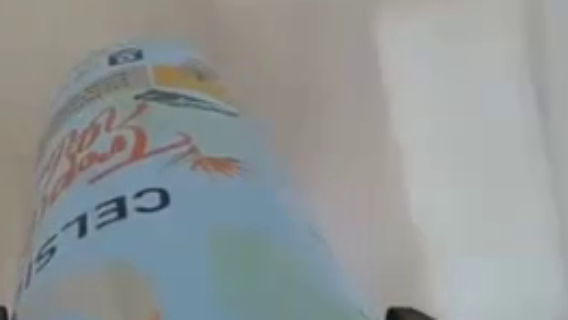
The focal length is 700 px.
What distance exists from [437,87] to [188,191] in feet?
0.49

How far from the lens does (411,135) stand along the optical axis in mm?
237

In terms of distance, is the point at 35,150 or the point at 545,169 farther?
the point at 545,169

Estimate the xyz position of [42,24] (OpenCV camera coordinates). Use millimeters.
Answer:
(-76, -43, 215)

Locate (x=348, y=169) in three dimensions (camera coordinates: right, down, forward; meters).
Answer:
(0.019, 0.004, 0.236)

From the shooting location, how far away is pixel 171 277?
0.08m

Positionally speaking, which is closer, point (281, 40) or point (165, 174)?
point (165, 174)

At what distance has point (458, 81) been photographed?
236 millimetres

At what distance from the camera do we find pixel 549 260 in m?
0.25

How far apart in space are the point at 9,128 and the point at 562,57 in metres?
0.17

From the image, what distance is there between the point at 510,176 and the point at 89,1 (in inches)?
5.71

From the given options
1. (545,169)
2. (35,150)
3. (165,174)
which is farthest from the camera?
(545,169)

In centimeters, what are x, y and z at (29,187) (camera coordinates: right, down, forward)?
(-8.5, 0.8, 22.2)

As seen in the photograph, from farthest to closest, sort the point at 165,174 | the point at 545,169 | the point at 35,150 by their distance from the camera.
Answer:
the point at 545,169 > the point at 35,150 > the point at 165,174

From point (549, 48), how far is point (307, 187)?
83mm

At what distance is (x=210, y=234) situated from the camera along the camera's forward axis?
3.57 inches

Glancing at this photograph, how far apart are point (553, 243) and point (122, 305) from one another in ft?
0.66

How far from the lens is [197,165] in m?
0.11

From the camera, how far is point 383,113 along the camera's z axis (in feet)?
0.77

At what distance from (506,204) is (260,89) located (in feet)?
0.29

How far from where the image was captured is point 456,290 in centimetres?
24.7

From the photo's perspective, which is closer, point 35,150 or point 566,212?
point 35,150

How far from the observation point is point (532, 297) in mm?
251
